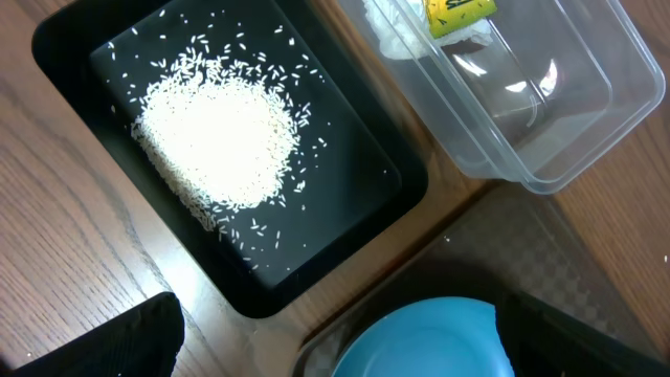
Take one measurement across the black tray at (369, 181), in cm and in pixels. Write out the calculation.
Real size ≈ 20.7 cm
Opposite edges: (137, 186), (329, 34)
Size in pixels = √((329 − 137)² + (186 − 34)²) = 245 px
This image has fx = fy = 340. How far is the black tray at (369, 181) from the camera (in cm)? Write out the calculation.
Distance = focal length × real size ÷ size in pixels = 340 × 20.7 ÷ 245 = 28.7 cm
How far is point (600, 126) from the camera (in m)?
0.255
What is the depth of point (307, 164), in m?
0.300
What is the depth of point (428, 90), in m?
0.264
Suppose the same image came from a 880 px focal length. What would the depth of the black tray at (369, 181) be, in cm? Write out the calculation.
Distance = focal length × real size ÷ size in pixels = 880 × 20.7 ÷ 245 = 74.4 cm
